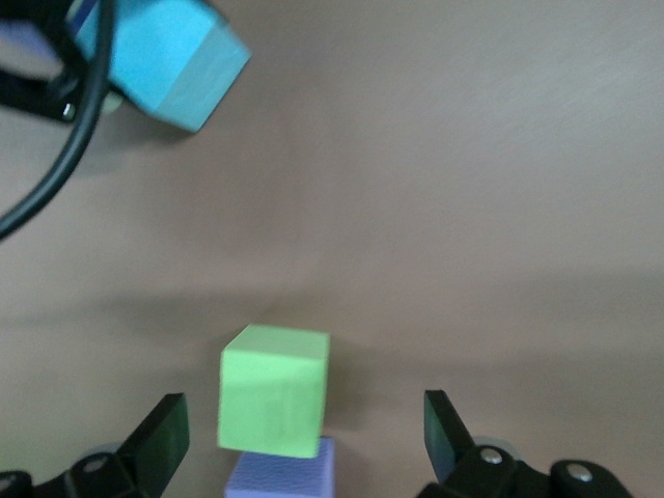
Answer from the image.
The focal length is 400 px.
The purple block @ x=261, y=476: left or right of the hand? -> left
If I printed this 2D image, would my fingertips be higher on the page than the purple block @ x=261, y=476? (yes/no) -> yes
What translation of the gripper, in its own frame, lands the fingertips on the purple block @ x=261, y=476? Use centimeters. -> left 3.2 / down 8.2 / forward 6.3
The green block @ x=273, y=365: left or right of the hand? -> left
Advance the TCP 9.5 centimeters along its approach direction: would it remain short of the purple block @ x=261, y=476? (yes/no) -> no
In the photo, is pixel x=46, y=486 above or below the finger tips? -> below
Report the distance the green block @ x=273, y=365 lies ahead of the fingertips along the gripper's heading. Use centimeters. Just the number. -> 4.5
